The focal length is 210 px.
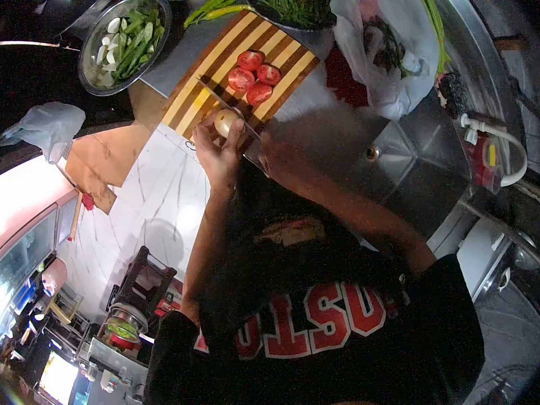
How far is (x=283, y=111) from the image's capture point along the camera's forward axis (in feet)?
1.277

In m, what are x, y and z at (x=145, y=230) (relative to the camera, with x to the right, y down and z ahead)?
(-0.915, 0.210, 1.320)

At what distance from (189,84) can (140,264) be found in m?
1.425

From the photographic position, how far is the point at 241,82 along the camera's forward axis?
0.334 m

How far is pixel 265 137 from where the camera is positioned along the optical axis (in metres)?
0.352

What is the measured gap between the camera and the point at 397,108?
1.096 ft

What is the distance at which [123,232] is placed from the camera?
4.262 feet

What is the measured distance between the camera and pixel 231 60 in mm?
327

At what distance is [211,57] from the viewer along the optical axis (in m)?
0.324

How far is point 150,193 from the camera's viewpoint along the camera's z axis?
1225 millimetres

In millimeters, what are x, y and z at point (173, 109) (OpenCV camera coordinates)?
(-194, -188, 356)

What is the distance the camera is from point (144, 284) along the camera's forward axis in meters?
1.307

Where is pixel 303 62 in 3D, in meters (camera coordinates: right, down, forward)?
(0.069, -0.282, 0.343)

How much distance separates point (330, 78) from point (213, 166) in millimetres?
310

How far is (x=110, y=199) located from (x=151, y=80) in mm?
1273
